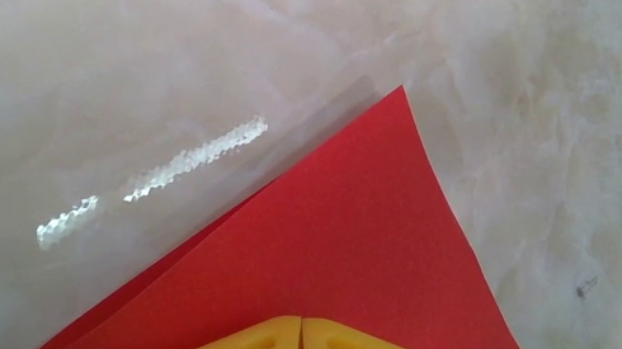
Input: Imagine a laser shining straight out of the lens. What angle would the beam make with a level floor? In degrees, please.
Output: 53
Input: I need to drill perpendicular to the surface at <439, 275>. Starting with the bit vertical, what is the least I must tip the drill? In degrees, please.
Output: 1
